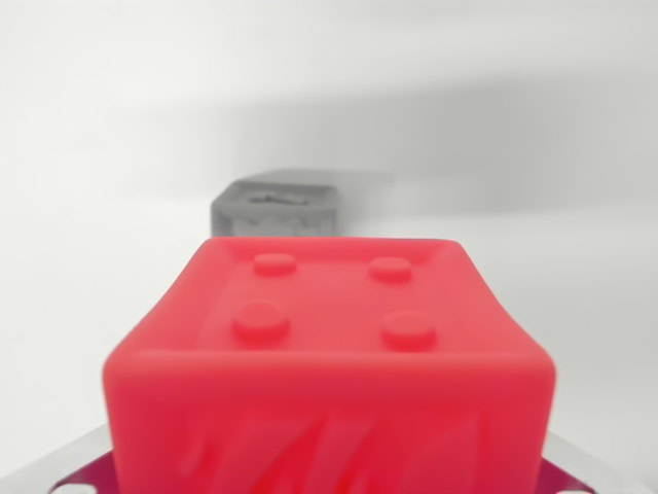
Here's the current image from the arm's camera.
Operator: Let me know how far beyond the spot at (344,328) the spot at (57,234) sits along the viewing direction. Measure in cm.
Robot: 21.1 centimetres
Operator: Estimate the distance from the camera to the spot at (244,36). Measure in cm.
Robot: 25.3 centimetres
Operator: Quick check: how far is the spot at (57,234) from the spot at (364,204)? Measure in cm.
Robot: 16.7 centimetres
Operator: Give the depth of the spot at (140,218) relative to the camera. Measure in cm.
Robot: 28.0 centimetres
